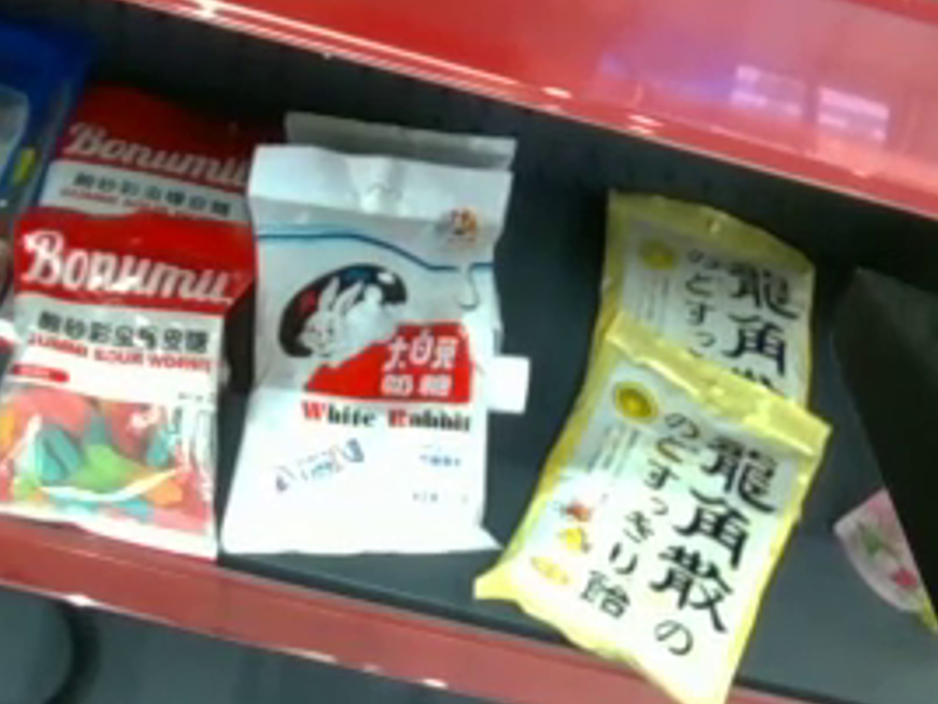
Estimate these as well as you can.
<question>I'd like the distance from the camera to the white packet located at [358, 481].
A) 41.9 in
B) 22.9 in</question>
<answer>B</answer>
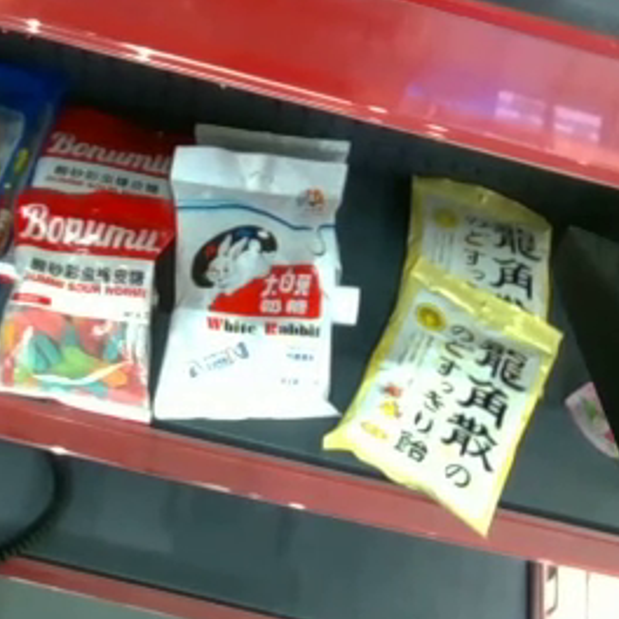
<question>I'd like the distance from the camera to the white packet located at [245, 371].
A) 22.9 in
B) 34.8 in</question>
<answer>A</answer>
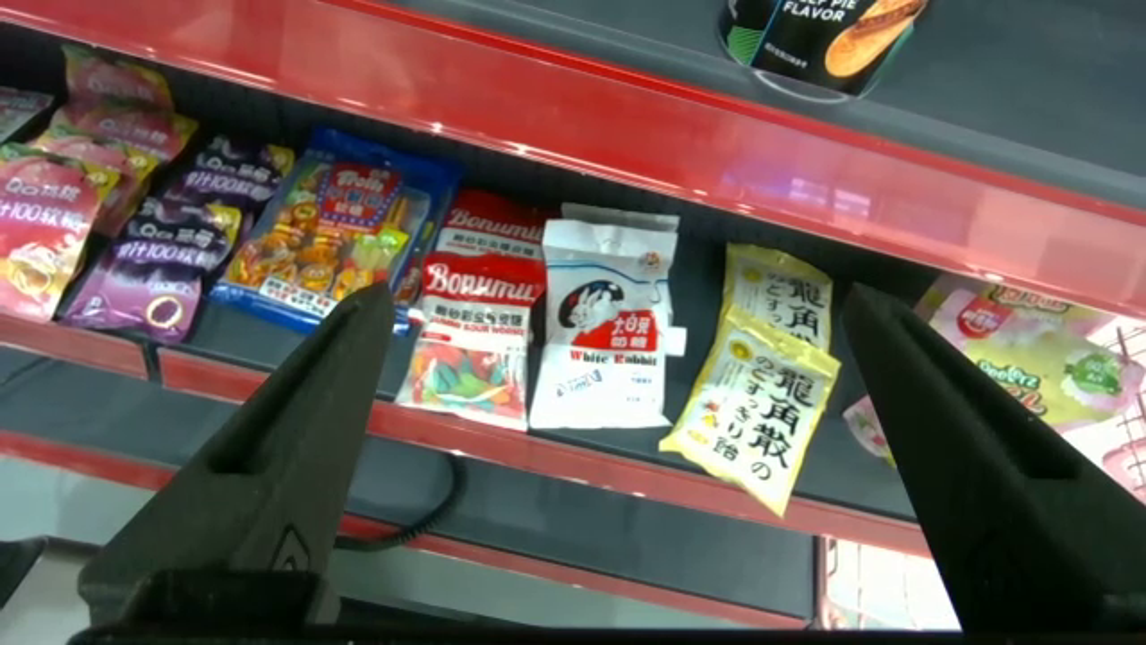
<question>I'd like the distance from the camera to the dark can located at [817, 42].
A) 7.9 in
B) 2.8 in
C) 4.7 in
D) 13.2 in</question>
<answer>A</answer>
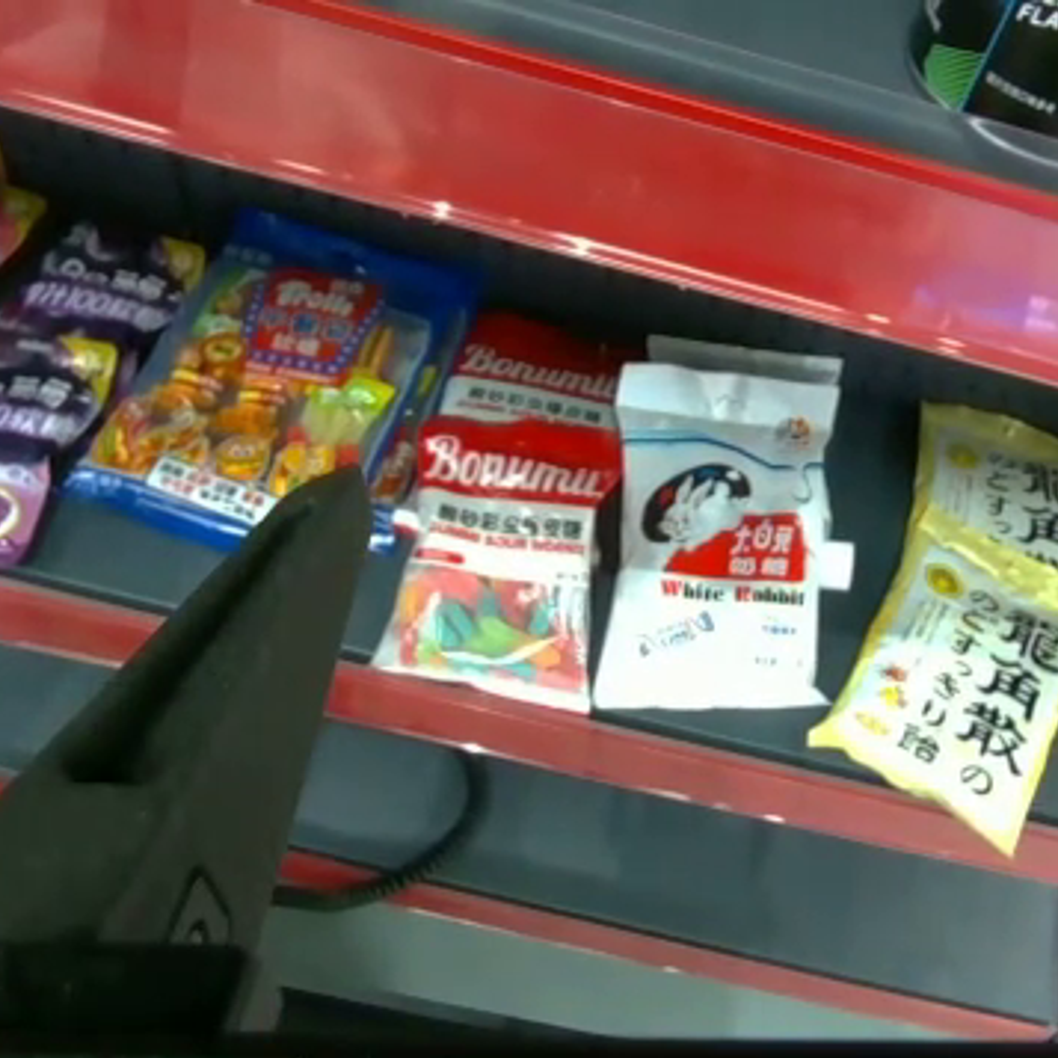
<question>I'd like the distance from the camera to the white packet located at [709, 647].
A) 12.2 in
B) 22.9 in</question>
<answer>B</answer>
